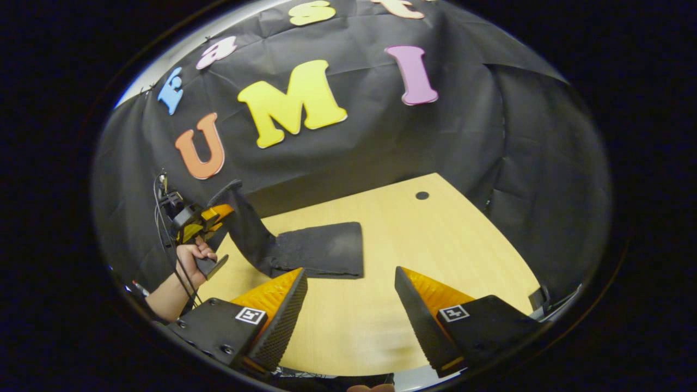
By my estimate, the point at <231, 218> is 33.9 cm from the camera.
Of the two, the point at <281, 207> and the jeans near <321, 256>, the one nearest the camera is the jeans near <321, 256>.
The difference in camera distance, the point at <296, 185> minus the point at <346, 92>, is 18.0 cm.
A string stretched from the point at <474, 111> to the jeans near <321, 256> would measure 81.2 cm.
By my estimate, the point at <358, 315> is 28.2 cm from the camera.
The depth of the point at <474, 111> is 47.5 cm.
The estimated depth of the point at <295, 179> from the camera is 61.8 cm.
